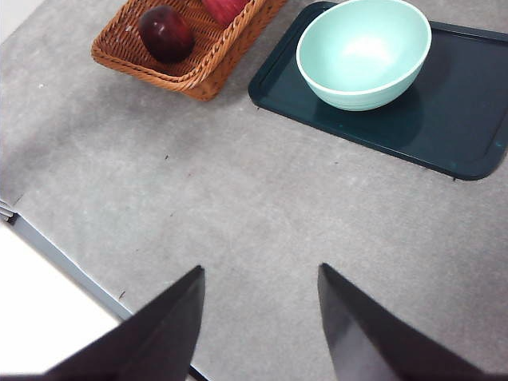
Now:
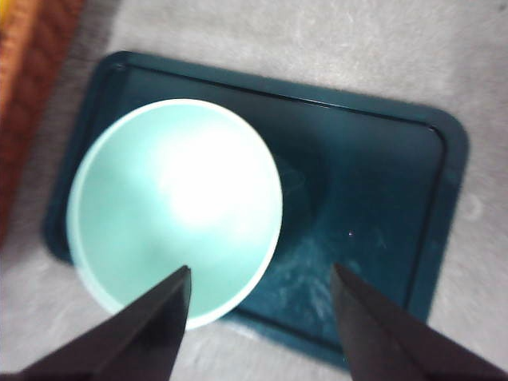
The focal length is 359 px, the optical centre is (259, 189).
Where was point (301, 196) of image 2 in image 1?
[429, 78]
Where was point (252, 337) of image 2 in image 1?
[377, 152]
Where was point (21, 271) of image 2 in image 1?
[226, 109]
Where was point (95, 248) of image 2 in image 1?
[304, 66]
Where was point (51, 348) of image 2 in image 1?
[235, 151]
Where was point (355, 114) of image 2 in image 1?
[473, 39]
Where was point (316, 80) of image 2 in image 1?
[449, 22]
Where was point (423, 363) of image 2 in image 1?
on the gripper
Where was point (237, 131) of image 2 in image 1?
[404, 19]
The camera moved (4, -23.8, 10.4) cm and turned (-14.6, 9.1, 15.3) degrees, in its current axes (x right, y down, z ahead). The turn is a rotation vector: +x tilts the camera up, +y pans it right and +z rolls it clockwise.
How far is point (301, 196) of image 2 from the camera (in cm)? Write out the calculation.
Same point in image 1: (429, 78)
Lens distortion: small
Without the rotation = (429, 78) rotated by (14.6, -9.1, -15.3) degrees = (332, -61)
Disparity in y = -61 - 196 = -257 px
Pixels from centre = -61 - 189 = -250 px
Depth = (focal length * move down - pixels from centre * move ahead) / disparity = (359 * (-23.8) - (-250) * 10.4) / (-257) = (-8544.2 - (-2600)) / (-257) = -5944.2 / (-257) = 23.1 cm
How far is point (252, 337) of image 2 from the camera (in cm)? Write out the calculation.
Same point in image 1: (377, 152)
Lens distortion: small
Without the rotation = (377, 152) rotated by (14.6, -9.1, -15.3) degrees = (296, 35)
Disparity in y = 35 - 337 = -302 px
Pixels from centre = 35 - 189 = -154 px
Depth = (focal length * move down - pixels from centre * move ahead) / disparity = (359 * (-23.8) - (-154) * 10.4) / (-302) = (-8544.2 - (-1601.6)) / (-302) = -6942.6 / (-302) = 23.0 cm
